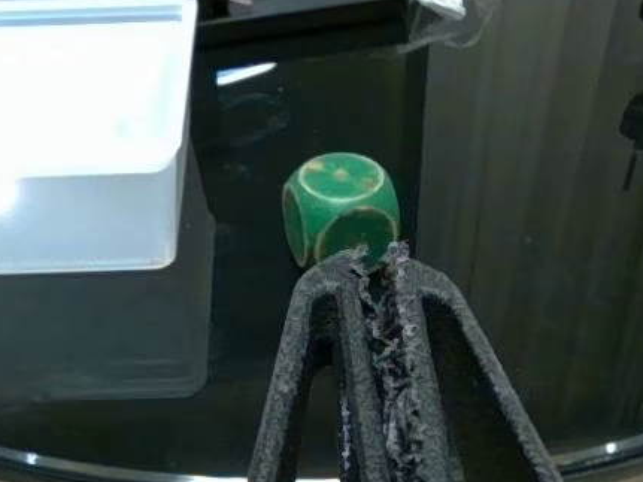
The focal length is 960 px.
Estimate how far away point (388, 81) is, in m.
0.641
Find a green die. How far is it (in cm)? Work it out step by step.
Position in the image: (340, 191)
Edges: (282, 210), (399, 207)
Apparent span = √((399 - 282)² + (210 - 207)²) = 117 px
True span ≈ 5.9 cm
Depth = focal length · true span / apparent span = 960 · 5.9 / 117 = 48.4 cm
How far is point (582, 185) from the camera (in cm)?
56.0
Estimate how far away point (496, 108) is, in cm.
61.9
